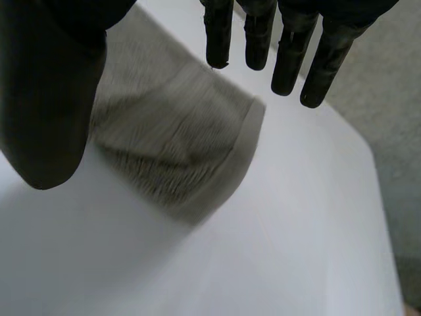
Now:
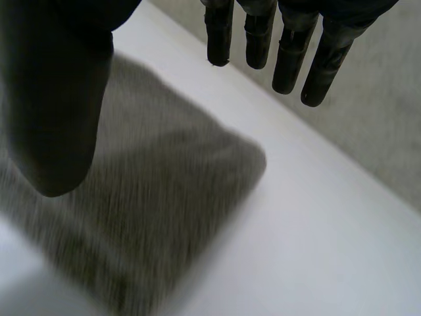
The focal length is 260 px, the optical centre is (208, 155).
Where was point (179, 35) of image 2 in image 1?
out of view
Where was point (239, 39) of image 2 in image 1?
out of view
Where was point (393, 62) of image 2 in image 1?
out of view
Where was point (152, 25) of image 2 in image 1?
out of view
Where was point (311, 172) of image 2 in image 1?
[234, 64]
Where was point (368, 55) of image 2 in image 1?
out of view
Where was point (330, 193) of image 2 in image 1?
[250, 84]
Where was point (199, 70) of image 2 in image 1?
out of view
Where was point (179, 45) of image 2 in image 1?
out of view
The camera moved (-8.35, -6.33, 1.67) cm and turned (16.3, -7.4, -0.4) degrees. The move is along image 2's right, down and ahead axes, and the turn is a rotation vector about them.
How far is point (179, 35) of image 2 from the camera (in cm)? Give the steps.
Match in image 1: out of view, so can't triangulate
Depth by eye ≈ 70.3 cm
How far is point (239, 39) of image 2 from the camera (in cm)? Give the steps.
Match in image 1: out of view, so can't triangulate
Depth by eye ≈ 69.1 cm
